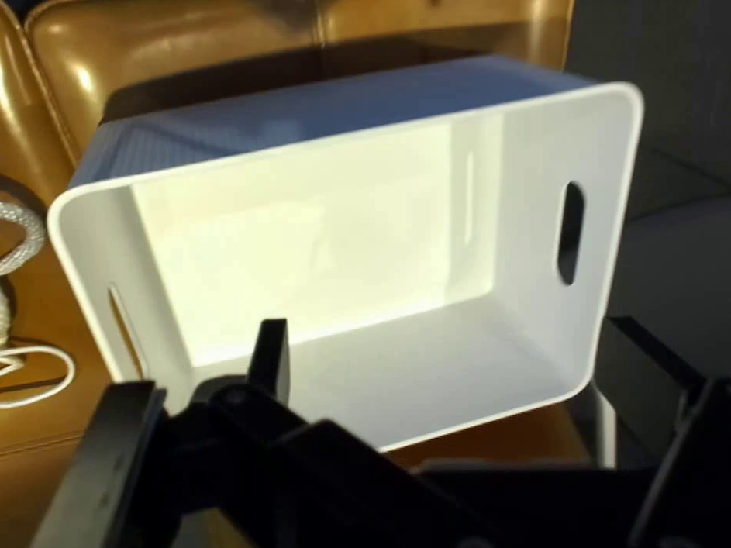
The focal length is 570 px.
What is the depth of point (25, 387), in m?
0.56
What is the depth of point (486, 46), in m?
0.49
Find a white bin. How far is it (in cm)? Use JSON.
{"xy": [339, 204], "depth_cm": 52.8}
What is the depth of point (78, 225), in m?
0.35
